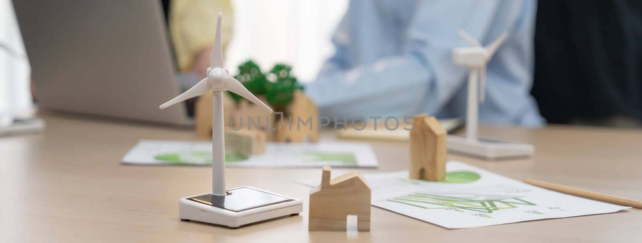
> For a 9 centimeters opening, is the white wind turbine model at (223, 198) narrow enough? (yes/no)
No
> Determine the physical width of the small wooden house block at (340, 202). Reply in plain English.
It's about 6.1 centimeters across.
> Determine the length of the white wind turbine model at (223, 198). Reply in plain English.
I'd put the white wind turbine model at (223, 198) at 19.0 centimeters.
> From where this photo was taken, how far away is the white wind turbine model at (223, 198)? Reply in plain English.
Approximately 80.5 centimeters.
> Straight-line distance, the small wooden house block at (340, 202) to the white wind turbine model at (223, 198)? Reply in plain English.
About 10.7 centimeters.
